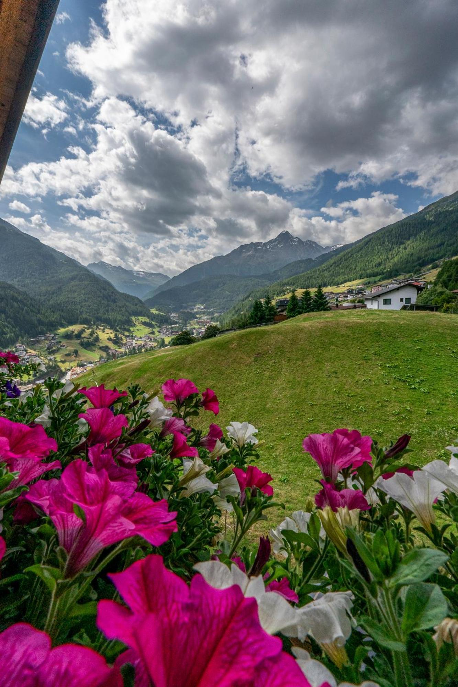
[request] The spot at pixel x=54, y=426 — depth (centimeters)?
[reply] Its depth is about 23.4 centimeters.
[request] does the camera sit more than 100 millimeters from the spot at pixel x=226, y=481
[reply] yep
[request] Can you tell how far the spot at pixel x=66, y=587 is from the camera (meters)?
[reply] That's 0.196 meters.
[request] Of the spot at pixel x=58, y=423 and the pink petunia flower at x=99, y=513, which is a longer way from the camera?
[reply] The spot at pixel x=58, y=423, by depth.
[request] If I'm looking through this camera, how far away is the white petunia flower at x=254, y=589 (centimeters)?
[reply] Close to 19.7 centimeters.
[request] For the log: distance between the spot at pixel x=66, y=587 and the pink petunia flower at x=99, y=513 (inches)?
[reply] I'd say 1.8 inches.
